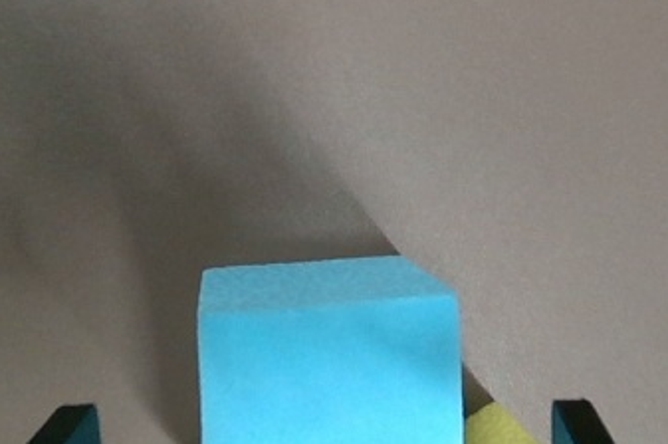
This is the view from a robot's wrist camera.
> For a straight-on approach to the light blue block @ (326, 419), what lateral and vertical repositioning does the gripper need first (centimeters)?
0.1 centimeters left, 0.4 centimeters down
